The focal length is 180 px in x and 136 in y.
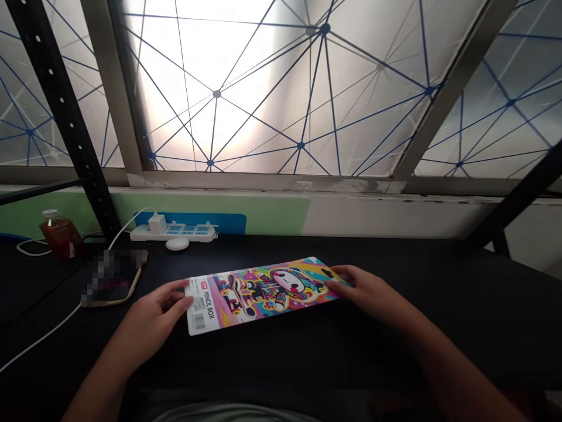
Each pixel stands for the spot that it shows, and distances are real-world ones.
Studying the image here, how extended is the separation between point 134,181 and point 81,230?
266 millimetres

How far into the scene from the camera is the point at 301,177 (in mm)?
618

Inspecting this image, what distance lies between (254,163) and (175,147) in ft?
0.78

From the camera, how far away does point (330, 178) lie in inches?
25.16

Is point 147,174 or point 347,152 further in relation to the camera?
point 347,152

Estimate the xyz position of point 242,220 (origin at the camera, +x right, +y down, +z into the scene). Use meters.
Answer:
(-0.122, 0.041, 0.569)

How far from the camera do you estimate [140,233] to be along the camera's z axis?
0.43 m

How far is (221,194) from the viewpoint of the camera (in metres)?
0.50

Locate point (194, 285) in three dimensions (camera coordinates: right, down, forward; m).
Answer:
(-0.149, 0.174, 0.298)

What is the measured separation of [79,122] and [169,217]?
0.36 metres

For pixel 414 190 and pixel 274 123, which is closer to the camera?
pixel 274 123

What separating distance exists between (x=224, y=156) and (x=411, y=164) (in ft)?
1.82

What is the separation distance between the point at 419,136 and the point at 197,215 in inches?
26.94

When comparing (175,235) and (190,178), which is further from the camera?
(190,178)

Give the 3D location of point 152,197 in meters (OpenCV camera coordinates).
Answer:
(-0.356, -0.051, 0.444)

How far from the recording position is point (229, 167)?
538mm

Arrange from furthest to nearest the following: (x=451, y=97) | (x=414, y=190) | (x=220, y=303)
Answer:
1. (x=414, y=190)
2. (x=451, y=97)
3. (x=220, y=303)

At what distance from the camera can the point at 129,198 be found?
426mm

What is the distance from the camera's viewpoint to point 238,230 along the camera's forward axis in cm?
58.4

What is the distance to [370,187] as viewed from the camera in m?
0.69

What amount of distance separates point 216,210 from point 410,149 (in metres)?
0.60

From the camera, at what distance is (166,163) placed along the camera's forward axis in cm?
47.9

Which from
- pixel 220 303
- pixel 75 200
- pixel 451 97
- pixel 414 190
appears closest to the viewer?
pixel 220 303
